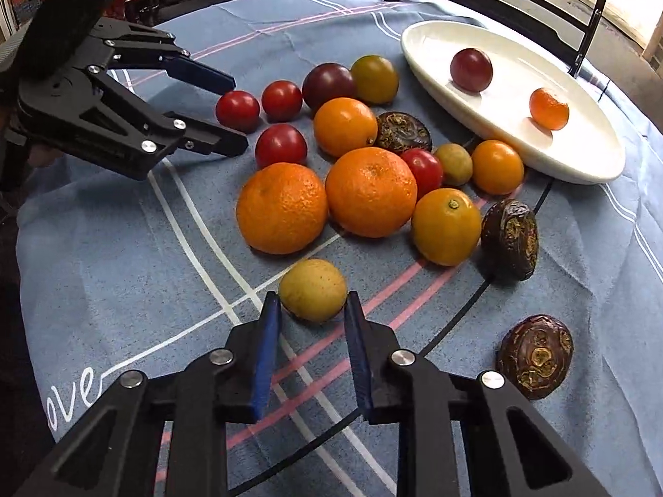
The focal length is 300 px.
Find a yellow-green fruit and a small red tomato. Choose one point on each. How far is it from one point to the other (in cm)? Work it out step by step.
Yellow-green fruit: pixel (312, 290), depth ~ 11.4 cm
Small red tomato: pixel (279, 142), depth ~ 16.1 cm
Gap in the image plane ~ 7.2 cm
Depth gap = 16.1 - 11.4 = 4.7 cm
Total distance = sqrt(gap in the image plane**2 + depth gap**2) = sqrt(7.2**2 + 4.7**2) = 8.6 cm
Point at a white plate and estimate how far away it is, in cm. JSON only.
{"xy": [494, 109], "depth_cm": 21.8}
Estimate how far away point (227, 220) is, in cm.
15.8
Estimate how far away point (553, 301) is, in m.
0.129
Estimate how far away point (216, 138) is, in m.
0.159
